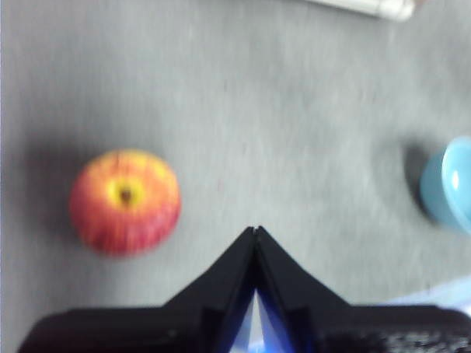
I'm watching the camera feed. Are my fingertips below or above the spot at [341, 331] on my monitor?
above

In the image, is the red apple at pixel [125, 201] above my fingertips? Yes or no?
yes

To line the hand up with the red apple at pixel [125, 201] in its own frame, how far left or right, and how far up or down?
8.5 centimetres to the left, then 3.1 centimetres down

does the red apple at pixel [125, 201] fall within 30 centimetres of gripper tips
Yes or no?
yes

